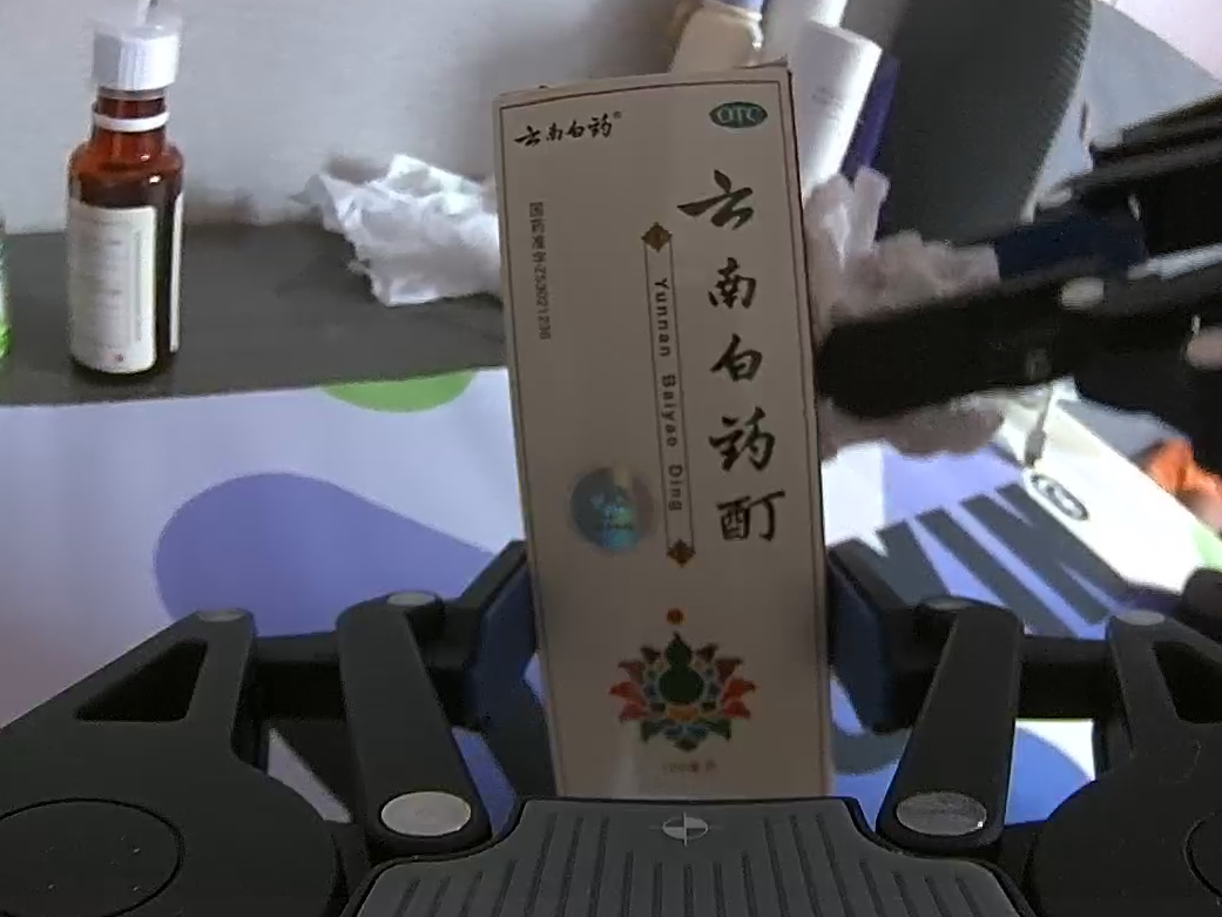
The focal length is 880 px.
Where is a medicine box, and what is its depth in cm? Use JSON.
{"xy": [669, 424], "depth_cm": 13.2}
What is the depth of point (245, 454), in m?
0.27
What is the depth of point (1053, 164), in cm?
55.8
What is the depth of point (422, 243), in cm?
39.6
